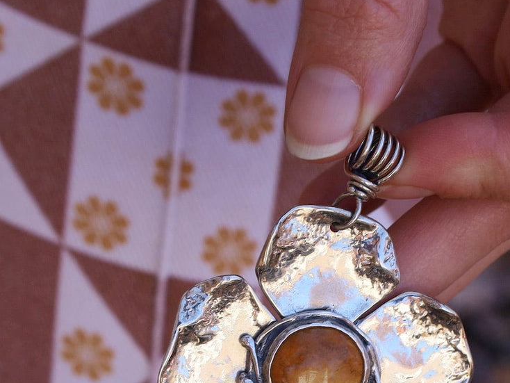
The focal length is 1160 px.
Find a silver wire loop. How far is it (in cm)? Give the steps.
Position in the image: (369, 169)
Edge pixels: (338, 229), (389, 134)
Span in pixels = √((389 - 338)² + (229 - 134)²) = 108 px
Actual span ≈ 1.7 cm
Depth = focal length · actual span / span in pixels = 1160 · 1.7 / 108 = 18.3 cm
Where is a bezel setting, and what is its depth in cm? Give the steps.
Position in the image: (264, 382)
Edge pixels: (246, 365), (379, 381)
Span in pixels = √((379 - 246)² + (381 - 365)²) = 134 px
Actual span ≈ 2.2 cm
Depth = focal length · actual span / span in pixels = 1160 · 2.2 / 134 = 19.0 cm
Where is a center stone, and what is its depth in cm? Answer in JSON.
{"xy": [317, 373], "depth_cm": 17.9}
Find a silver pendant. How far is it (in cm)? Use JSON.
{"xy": [315, 358], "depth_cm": 17.9}
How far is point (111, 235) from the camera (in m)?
0.205
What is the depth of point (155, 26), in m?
0.192
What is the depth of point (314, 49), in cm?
16.8
